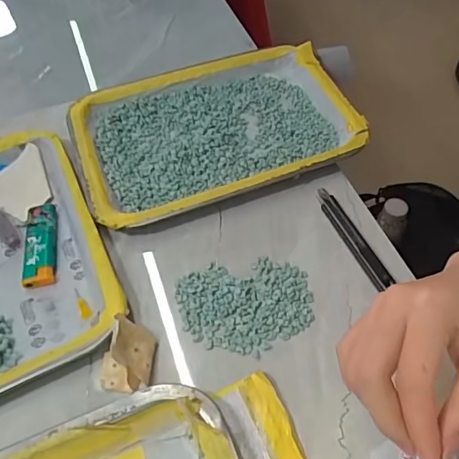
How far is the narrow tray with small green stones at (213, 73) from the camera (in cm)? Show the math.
Edge pixels: (86, 197), (356, 107)
Real span ≈ 28.4 cm
Span in the image = sqrt((356 - 86)^2 + (197 - 107)^2) = 285 px
Focal length ≈ 490 px
Depth = focal length * real span / span in the image = 490 * 28.4 / 285 = 48.8 cm
